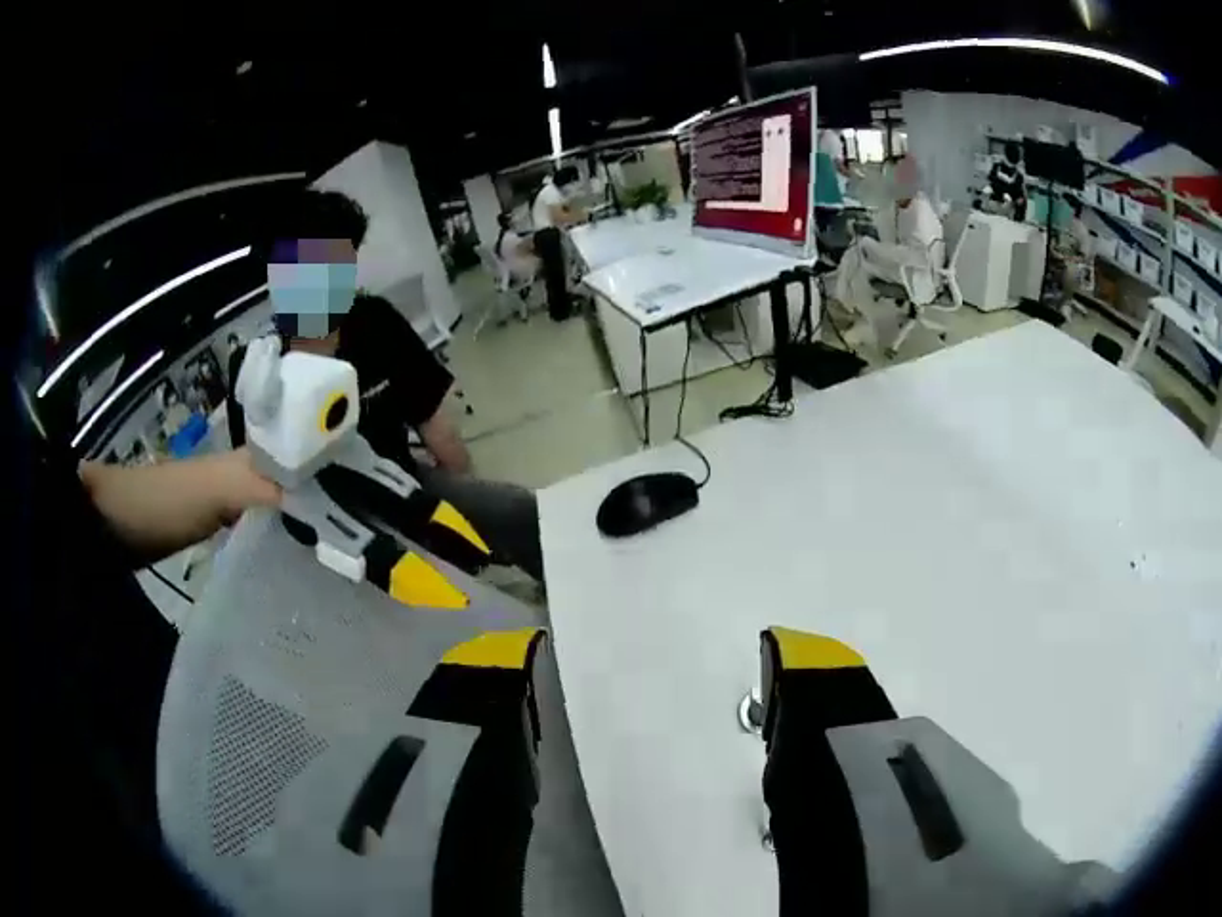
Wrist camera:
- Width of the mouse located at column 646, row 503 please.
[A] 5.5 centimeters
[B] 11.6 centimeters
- [A]
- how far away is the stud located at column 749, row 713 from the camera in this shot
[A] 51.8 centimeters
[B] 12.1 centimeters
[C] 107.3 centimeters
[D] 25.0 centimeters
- [D]
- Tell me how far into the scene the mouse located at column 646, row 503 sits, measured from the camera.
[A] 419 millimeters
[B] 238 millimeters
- [A]
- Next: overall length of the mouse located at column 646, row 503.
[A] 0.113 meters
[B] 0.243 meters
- [A]
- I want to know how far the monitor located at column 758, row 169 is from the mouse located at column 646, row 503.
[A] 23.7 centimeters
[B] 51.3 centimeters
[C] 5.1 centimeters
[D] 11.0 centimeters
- [B]
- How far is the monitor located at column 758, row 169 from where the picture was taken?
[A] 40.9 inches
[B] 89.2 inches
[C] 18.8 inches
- [C]
